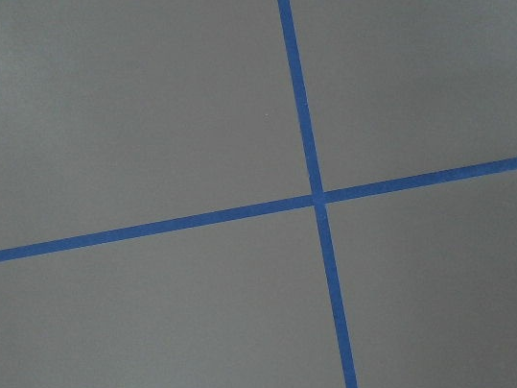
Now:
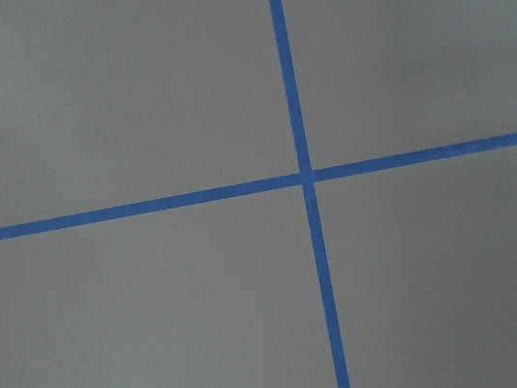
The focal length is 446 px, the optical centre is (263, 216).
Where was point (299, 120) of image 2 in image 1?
[311, 143]
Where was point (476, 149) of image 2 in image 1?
[484, 171]
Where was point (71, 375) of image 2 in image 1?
out of view
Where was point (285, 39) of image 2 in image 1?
[298, 64]
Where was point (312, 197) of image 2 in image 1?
[323, 218]
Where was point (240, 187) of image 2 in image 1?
[253, 208]
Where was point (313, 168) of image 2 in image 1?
[324, 190]
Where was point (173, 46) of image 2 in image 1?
[189, 71]
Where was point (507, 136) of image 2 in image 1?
[516, 159]
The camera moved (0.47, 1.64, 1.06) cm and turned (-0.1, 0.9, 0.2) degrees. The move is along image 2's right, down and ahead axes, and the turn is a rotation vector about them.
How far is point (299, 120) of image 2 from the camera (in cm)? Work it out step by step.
Same point in image 1: (311, 143)
Lens distortion: small
Without the rotation = (311, 143) rotated by (0.1, -0.9, -0.2) degrees = (304, 142)
Disparity in y = 142 - 120 = 22 px
Pixels from centre = 142 - 216 = -74 px
Depth = (focal length * move down - pixels from centre * move ahead) / disparity = (446 * 1.64 - (-74) * 1.06) / 22 = (731.44 - (-78.44)) / 22 = 809.88 / 22 = 36.8 cm
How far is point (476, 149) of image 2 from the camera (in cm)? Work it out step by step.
Same point in image 1: (484, 171)
Lens distortion: small
Without the rotation = (484, 171) rotated by (0.1, -0.9, -0.2) degrees = (475, 170)
Disparity in y = 170 - 149 = 21 px
Pixels from centre = 170 - 216 = -46 px
Depth = (focal length * move down - pixels from centre * move ahead) / disparity = (446 * 1.64 - (-46) * 1.06) / 21 = (731.44 - (-48.76)) / 21 = 780.2 / 21 = 37.2 cm
